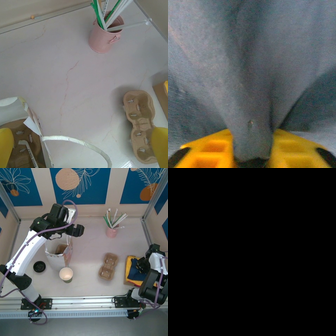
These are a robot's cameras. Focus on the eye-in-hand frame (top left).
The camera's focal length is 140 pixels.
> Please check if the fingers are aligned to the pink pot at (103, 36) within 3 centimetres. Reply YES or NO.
NO
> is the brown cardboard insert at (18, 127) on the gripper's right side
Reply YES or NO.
NO
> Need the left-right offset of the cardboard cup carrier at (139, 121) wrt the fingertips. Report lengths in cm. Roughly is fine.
18 centimetres right
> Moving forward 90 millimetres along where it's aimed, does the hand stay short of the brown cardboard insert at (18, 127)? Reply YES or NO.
YES
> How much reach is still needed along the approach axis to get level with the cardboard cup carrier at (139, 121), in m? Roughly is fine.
0.26 metres
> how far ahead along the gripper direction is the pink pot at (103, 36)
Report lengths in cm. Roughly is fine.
39 centimetres
